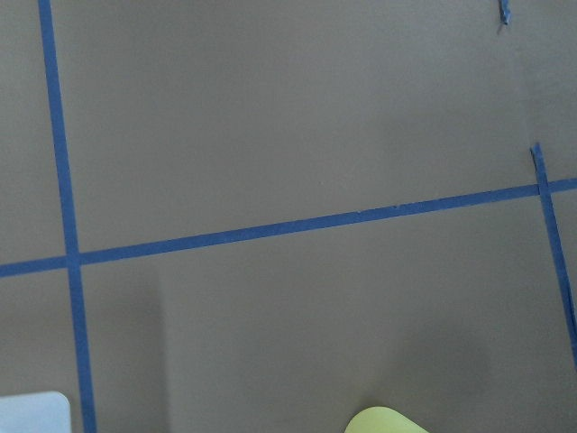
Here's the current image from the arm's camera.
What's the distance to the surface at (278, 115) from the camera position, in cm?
About 35.5 cm from the camera.
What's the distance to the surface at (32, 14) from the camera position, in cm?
About 34.7 cm from the camera.
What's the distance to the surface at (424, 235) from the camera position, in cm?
About 35.5 cm from the camera.
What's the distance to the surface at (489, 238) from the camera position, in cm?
About 35.9 cm from the camera.
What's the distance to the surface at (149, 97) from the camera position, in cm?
About 34.8 cm from the camera.
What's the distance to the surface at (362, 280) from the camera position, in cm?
About 34.8 cm from the camera.
